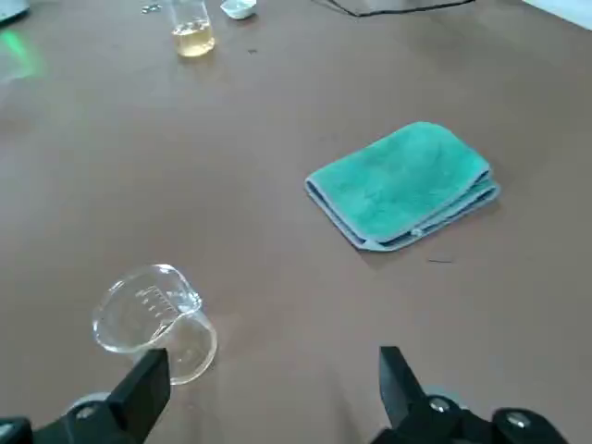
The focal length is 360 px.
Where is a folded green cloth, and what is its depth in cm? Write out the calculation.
Location: (404, 183)
Edge pixels: (332, 222), (476, 151)
Apparent size = sqrt((476 - 332)**2 + (222 - 151)**2) = 161 px
True size ~ 14.7 cm
Distance = focal length * true size / apparent size = 360 * 14.7 / 161 = 32.9 cm
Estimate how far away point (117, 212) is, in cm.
38.4
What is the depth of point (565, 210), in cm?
30.6
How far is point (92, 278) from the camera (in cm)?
32.9
